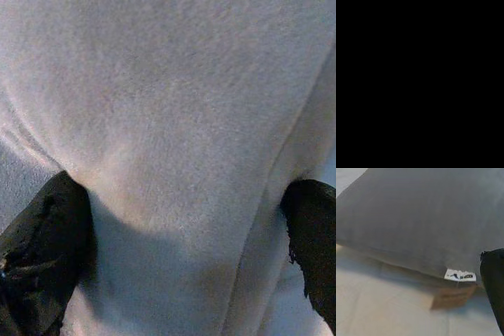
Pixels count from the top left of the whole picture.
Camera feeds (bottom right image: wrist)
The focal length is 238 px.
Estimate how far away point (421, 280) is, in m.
0.31
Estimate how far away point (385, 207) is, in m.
0.24
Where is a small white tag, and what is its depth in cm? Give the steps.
Position in the image: (459, 276)
Edges: (444, 274), (475, 278)
Apparent size = sqrt((475 - 444)**2 + (278 - 274)**2) = 31 px
Physical size ~ 2.8 cm
Distance from the camera = focal length * physical size / apparent size = 238 * 2.8 / 31 = 21.5 cm
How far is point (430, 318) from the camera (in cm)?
27.2
